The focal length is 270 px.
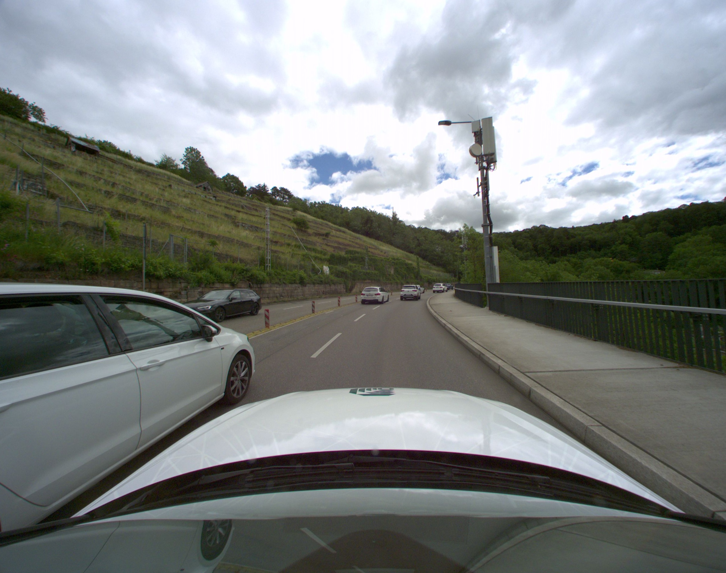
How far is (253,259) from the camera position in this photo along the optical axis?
23.9m

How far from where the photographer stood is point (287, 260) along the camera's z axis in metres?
29.1

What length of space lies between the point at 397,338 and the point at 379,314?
22.2ft

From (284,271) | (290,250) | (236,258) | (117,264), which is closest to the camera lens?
(117,264)

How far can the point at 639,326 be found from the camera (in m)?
4.93

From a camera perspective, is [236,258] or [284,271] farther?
[284,271]

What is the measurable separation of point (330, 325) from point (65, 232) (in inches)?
451

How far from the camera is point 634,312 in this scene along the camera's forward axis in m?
5.04

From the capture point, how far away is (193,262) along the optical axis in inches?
678

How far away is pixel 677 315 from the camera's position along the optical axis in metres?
4.31

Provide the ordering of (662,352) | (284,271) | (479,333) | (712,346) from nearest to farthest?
(712,346), (662,352), (479,333), (284,271)

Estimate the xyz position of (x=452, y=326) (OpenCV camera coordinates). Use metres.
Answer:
(2.72, 1.34, 8.77)

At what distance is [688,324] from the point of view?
13.6 feet

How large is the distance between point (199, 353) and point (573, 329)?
7917 millimetres

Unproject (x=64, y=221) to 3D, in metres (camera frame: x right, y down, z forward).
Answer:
(-15.98, -3.32, 14.31)

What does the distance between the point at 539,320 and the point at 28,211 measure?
17946 millimetres

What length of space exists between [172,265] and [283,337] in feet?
35.9

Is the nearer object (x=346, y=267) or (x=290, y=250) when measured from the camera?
(x=290, y=250)

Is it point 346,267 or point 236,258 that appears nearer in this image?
point 236,258

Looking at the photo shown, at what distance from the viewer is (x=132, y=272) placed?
12.6 meters

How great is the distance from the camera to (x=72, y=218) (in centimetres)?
1591

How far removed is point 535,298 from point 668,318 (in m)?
4.17

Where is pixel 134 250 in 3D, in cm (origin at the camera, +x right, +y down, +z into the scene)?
(-1174, -170, 1365)
